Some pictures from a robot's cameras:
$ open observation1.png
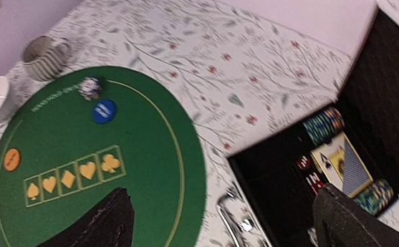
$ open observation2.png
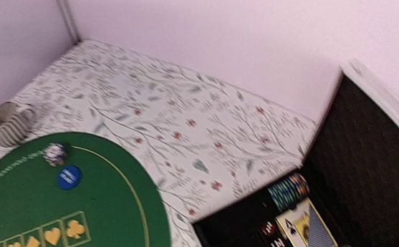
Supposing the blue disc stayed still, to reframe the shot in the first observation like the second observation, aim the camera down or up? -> up
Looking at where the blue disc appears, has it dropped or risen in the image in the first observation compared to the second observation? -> risen
